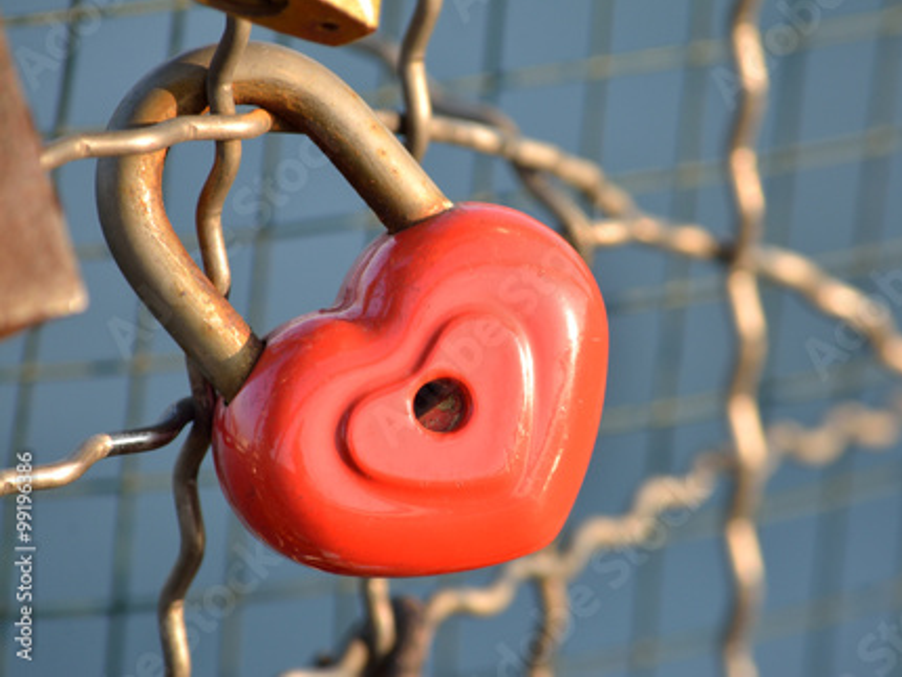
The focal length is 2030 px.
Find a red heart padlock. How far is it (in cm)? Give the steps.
Location: (391, 355)
Endpoints: (147, 78), (546, 539)
Size in pixels = √((546 − 147)² + (539 − 78)²) = 610 px
True size ≈ 6.0 cm
Depth = focal length × true size / size in pixels = 2030 × 6.0 / 610 = 20.0 cm
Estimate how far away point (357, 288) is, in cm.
20.7
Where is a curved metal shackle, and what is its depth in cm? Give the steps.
Location: (292, 112)
Endpoints: (133, 288), (351, 91)
Size in pixels = √((351 − 133)² + (288 − 91)²) = 294 px
True size ≈ 2.9 cm
Depth = focal length × true size / size in pixels = 2030 × 2.9 / 294 = 20.0 cm
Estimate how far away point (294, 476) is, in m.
0.196
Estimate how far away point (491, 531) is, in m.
0.204
